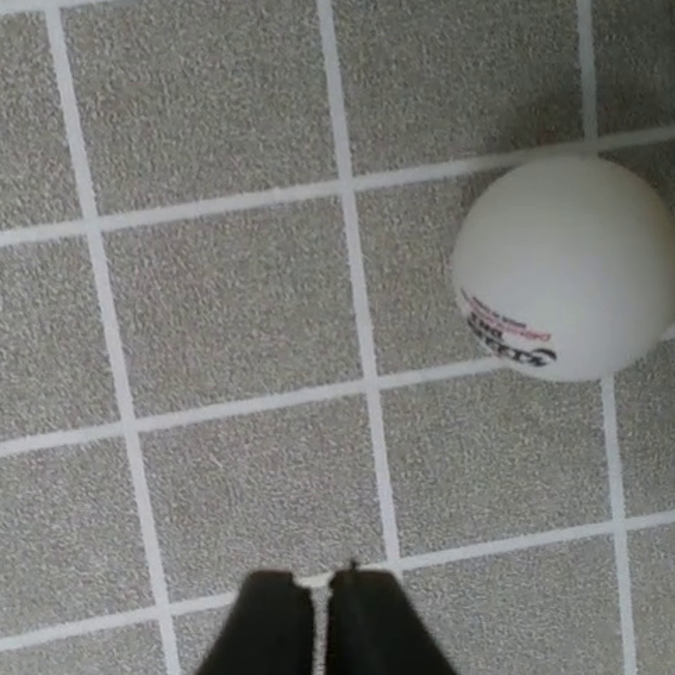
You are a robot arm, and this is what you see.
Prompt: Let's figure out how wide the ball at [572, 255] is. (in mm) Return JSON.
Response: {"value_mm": 38}

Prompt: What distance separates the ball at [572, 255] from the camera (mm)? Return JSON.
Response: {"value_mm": 206}

